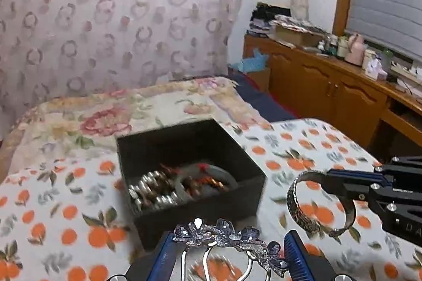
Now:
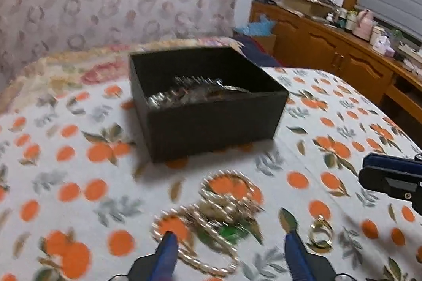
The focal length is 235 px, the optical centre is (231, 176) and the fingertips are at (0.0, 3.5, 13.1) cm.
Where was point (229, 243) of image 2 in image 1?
out of view
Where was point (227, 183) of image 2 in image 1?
[212, 267]
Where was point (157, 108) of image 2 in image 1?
[139, 211]
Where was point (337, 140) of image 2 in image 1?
[320, 205]
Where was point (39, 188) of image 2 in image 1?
[49, 269]
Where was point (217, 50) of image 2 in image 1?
[200, 124]
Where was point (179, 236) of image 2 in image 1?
out of view
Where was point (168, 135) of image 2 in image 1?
[155, 228]
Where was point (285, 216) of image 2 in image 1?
out of view
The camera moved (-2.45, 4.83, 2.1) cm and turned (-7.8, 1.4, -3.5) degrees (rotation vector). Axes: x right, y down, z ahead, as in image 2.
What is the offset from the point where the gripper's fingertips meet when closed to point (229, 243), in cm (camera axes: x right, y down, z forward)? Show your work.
Match in image 1: out of view, so can't triangulate
Depth by eye ≈ 15.4 cm
Right of the camera = (x - centre x) · depth / focal length = (229 - 231) · 15.4 / 235 = -0.1 cm
Down from the camera = (y - centre y) · depth / focal length = (243 - 176) · 15.4 / 235 = 4.4 cm
From the fingertips = (right, down, depth) - fingertips = (-0.1, 4.4, 15.4) - (0.0, 3.5, 13.1) = (-0.1, 0.9, 2.3) cm
Between the fingers? no
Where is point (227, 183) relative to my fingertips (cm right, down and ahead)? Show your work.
Match in image 1: (212, 267)
Lens distortion: too large to triangulate
Depth by eye ≈ 19.3 cm
Right of the camera = (x - centre x) · depth / focal length = (227 - 231) · 19.3 / 235 = -0.3 cm
Down from the camera = (y - centre y) · depth / focal length = (183 - 176) · 19.3 / 235 = 0.6 cm
From the fingertips = (right, down, depth) - fingertips = (-0.3, 0.6, 19.3) - (0.0, 3.5, 13.1) = (-0.3, -2.9, 6.2) cm
Between the fingers? no
